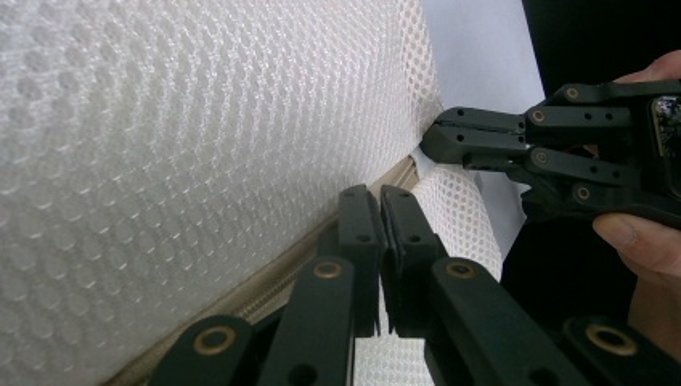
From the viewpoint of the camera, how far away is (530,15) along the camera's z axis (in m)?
0.308

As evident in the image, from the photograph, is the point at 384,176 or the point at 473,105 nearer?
the point at 384,176

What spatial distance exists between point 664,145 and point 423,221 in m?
0.126

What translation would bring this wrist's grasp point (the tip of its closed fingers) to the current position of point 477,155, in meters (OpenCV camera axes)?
(0.050, -0.024, 0.038)

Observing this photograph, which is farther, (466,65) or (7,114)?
(466,65)

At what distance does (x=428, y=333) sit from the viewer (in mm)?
75

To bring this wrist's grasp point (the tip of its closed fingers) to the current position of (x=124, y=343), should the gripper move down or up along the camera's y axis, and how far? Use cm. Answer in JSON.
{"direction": "down", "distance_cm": 2.2}

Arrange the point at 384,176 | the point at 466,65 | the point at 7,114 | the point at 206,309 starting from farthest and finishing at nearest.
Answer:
the point at 466,65
the point at 384,176
the point at 206,309
the point at 7,114

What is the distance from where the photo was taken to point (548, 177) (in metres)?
0.148

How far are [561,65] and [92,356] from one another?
40.4cm

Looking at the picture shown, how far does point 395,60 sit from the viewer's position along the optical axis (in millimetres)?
134

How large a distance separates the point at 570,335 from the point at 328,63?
0.284ft

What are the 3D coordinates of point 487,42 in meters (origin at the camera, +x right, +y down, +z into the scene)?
(0.098, -0.100, 0.231)

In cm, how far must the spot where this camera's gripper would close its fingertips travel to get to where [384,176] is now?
2.3

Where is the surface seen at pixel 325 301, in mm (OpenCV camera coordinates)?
(-3, 19, 60)

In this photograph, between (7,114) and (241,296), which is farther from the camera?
(241,296)

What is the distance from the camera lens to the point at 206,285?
2.84 inches

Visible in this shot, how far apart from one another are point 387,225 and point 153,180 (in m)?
0.055

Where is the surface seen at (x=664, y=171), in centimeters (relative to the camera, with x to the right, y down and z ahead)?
(12.8, -0.9, 13.7)

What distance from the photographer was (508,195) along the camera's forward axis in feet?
0.790

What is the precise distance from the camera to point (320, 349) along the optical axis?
0.051 m

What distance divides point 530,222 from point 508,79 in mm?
112

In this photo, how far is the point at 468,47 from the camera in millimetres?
209

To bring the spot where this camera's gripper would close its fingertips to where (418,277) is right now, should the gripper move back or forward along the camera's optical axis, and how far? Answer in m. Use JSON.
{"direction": "back", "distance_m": 0.037}

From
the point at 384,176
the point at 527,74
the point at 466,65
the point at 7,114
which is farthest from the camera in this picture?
the point at 527,74

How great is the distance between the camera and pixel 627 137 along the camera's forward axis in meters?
0.151

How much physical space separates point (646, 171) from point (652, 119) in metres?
0.022
